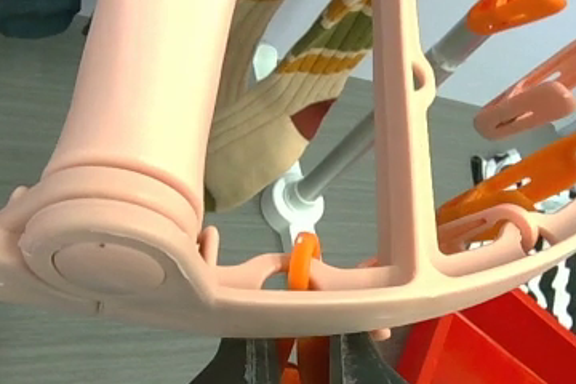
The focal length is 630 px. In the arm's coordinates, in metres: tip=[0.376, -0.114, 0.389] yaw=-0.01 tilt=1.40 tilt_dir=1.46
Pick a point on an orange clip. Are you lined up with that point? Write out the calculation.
Orange clip: at (517, 0)
Where the gripper would land if it went straight down: (304, 320)
Gap right in the picture ≈ 0.087 m
Gap up in the picture ≈ 0.147 m
Picture right, in the arm's axes = (cos(yaw), sin(yaw)) = (cos(-0.01), sin(-0.01)) = (1.000, -0.010)
Picture up, in the arm's axes = (-sin(yaw), cos(yaw)) = (0.010, 1.000)
Move = gap right × picture right + gap up × picture up = 0.087 × (1.000, -0.010) + 0.147 × (0.010, 1.000) = (0.088, 0.146) m
Goal = tip + move = (0.376, -0.114) + (0.088, 0.146) = (0.464, 0.032) m
Length of the move = √(0.088² + 0.146²) = 0.170 m
Lined up (within 0.02 m)? 0.170 ≥ 0.02, so no
